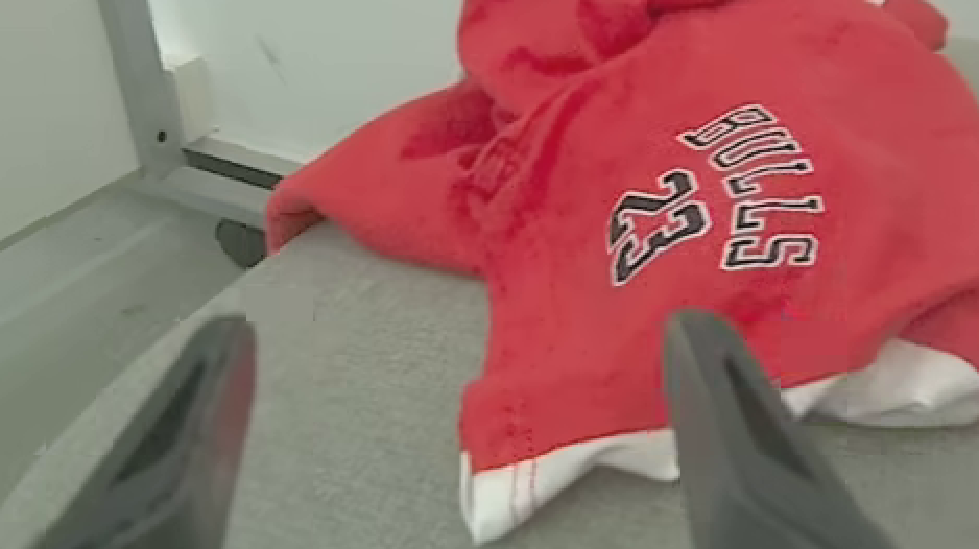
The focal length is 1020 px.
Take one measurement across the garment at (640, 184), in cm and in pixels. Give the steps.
Physical span: about 20.1 cm
Endpoints: (373, 249), (977, 103)
Span in pixels = sqrt((977 - 373)^2 + (249 - 103)^2) = 621 px
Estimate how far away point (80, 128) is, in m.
0.983
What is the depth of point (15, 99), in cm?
91.1
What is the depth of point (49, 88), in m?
0.939
